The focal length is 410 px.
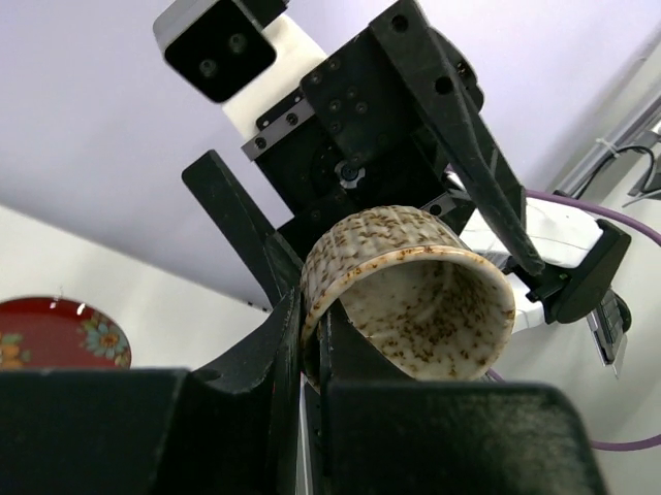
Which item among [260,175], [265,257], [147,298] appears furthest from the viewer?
[260,175]

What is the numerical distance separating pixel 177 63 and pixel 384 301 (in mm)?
140

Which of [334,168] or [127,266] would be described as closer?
[334,168]

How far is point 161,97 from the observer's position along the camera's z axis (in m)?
0.569

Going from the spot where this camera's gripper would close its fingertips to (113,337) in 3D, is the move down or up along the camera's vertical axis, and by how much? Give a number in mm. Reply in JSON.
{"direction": "down", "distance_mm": 88}

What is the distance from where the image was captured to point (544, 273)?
1.437ft

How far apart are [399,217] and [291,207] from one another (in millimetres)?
88

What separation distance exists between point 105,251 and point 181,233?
0.382 feet

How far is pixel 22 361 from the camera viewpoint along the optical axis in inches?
16.10

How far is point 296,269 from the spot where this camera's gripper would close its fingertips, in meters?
0.040

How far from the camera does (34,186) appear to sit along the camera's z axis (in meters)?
0.605

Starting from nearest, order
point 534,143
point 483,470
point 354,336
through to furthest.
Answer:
point 483,470 → point 354,336 → point 534,143

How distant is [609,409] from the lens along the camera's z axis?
1.213m

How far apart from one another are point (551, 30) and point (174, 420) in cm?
77.4

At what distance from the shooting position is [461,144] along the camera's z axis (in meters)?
0.149

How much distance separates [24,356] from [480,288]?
469mm

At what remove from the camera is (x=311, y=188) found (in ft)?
0.685

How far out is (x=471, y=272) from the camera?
5.70 inches

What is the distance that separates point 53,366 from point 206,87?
38.6 centimetres

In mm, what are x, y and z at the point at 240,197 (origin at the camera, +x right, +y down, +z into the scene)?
(-40, -24, 184)

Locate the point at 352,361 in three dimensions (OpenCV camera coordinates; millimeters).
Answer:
(5, 23, 83)

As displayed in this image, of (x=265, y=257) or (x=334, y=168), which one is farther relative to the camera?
(x=334, y=168)

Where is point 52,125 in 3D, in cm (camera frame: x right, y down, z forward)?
(-39.3, -17.8, 56.7)

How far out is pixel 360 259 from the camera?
12.0 cm

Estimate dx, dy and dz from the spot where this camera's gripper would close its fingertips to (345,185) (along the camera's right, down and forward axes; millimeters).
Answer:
(14, -50, 53)

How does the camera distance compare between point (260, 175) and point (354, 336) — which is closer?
point (354, 336)

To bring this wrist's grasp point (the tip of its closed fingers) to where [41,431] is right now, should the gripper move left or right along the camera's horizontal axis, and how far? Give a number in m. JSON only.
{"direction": "left", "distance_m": 0.017}
